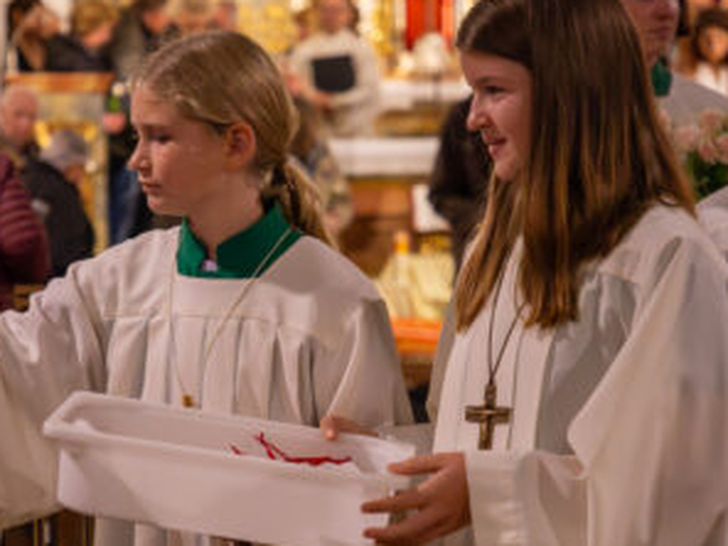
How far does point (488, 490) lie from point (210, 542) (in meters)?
0.59

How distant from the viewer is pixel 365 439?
8.54 ft

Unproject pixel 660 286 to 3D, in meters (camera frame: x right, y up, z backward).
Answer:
(0.38, -0.02, -2.38)

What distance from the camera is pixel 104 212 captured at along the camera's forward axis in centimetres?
1284

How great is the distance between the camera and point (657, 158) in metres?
2.54

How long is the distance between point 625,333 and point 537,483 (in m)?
0.25

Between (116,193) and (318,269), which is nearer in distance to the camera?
(318,269)

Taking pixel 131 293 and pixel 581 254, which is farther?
pixel 131 293

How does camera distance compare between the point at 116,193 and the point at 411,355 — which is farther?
the point at 116,193

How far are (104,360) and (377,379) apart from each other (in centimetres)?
47

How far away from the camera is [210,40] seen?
2.91 meters

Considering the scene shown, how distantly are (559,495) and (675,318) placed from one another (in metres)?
0.27

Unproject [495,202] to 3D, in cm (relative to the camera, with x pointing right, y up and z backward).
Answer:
(19, 10, -266)

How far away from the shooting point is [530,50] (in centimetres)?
249

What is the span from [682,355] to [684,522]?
211 millimetres

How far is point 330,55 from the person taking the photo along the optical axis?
13.4 m

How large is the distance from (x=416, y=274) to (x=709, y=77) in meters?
2.64

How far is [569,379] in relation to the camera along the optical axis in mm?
2488

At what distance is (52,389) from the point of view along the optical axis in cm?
294

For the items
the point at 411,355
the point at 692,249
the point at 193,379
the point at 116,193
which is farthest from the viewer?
the point at 116,193

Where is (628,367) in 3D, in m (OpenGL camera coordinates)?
(0.34, -0.12, -2.37)

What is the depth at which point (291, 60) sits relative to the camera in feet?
45.9

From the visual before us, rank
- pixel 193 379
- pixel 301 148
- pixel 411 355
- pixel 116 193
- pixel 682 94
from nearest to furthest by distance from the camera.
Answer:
pixel 193 379 → pixel 682 94 → pixel 411 355 → pixel 301 148 → pixel 116 193
